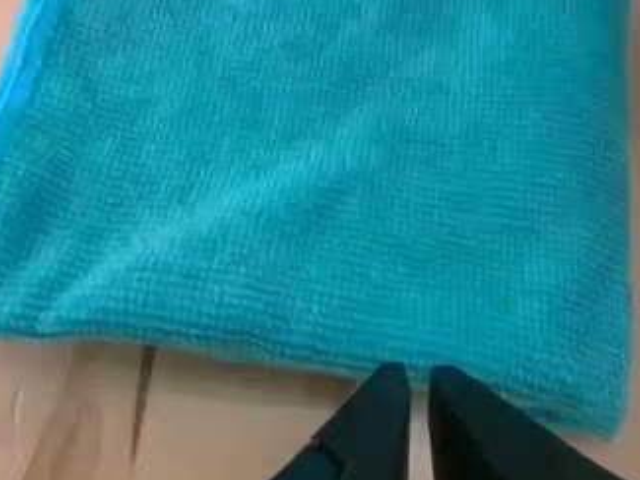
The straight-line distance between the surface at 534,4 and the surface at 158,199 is 10 centimeters.
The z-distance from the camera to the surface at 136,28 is 15 centimeters.
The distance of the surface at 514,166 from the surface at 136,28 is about 9 centimeters.
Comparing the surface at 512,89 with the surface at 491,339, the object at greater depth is the surface at 512,89.
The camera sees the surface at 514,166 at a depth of 14 centimeters.
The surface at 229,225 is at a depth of 13 centimeters.
